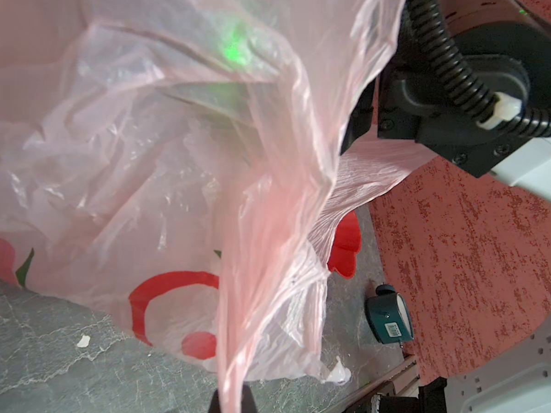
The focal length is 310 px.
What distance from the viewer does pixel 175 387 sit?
23.5 centimetres

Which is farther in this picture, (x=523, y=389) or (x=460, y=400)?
(x=460, y=400)

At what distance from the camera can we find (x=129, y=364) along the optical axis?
0.210 metres

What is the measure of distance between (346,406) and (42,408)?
1.342ft

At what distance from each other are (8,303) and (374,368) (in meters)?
0.571

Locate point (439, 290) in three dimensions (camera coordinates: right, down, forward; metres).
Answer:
(0.373, 0.186, 0.779)

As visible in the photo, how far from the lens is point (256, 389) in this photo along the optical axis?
311mm

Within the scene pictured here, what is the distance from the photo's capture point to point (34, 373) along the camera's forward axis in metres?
0.161

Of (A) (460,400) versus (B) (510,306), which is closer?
(A) (460,400)

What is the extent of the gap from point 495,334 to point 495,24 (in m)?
0.741

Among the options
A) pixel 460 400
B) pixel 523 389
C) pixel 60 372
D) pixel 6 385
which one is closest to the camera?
pixel 6 385

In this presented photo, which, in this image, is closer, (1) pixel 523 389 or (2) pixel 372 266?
(1) pixel 523 389

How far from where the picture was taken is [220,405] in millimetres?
78

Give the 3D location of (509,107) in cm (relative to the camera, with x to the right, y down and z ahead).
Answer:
(9.9, -3.9, 15.4)

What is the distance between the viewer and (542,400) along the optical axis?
1.051 feet

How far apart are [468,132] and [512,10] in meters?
0.049

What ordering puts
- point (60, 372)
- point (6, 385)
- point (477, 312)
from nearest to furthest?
1. point (6, 385)
2. point (60, 372)
3. point (477, 312)

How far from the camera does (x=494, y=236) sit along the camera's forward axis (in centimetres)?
74.7

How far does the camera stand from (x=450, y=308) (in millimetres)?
761

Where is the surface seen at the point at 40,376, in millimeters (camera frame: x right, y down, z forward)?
(-142, 96, 163)

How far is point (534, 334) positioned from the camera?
0.336 m

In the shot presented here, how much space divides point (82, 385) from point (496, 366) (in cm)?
40.6

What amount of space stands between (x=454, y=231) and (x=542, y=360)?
1.656 ft
